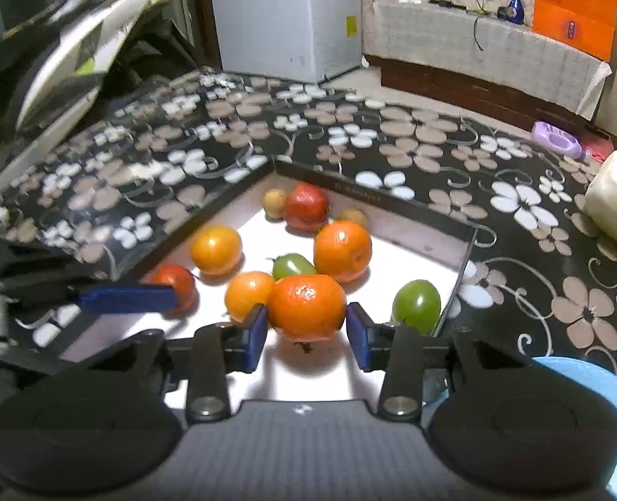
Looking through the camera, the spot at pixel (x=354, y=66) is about 188 cm away.
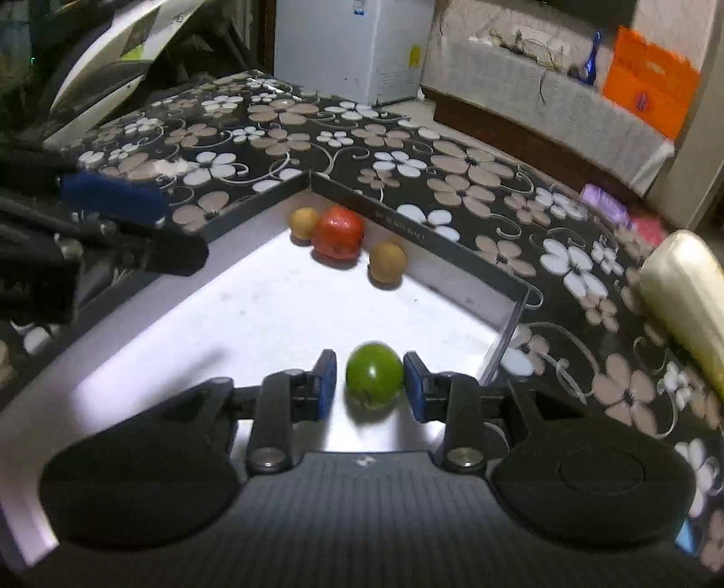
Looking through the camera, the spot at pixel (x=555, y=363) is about 19 cm away.
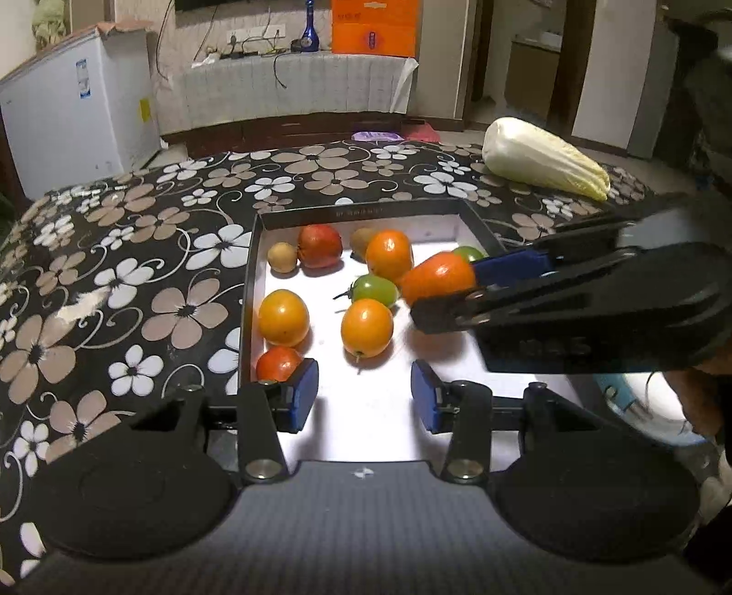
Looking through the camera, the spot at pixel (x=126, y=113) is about 124 cm away.
